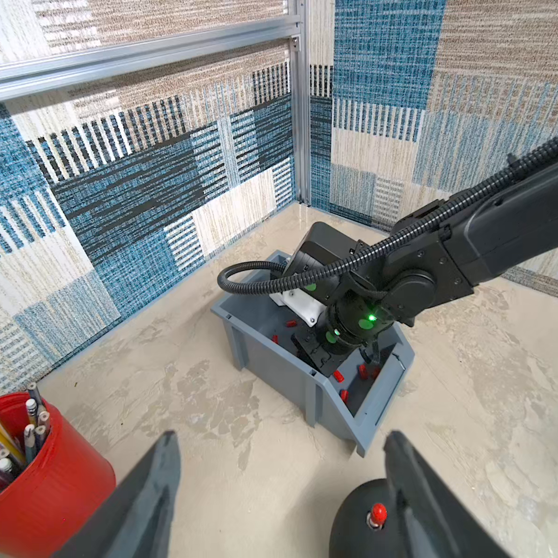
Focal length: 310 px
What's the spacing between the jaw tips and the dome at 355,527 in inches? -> 9.3 inches.
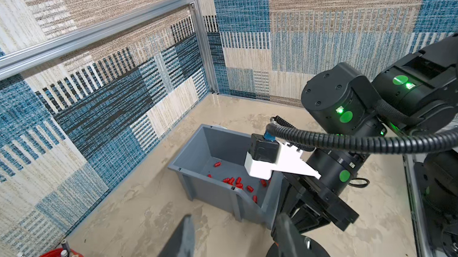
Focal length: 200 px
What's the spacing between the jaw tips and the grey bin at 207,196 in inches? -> 16.6 inches.
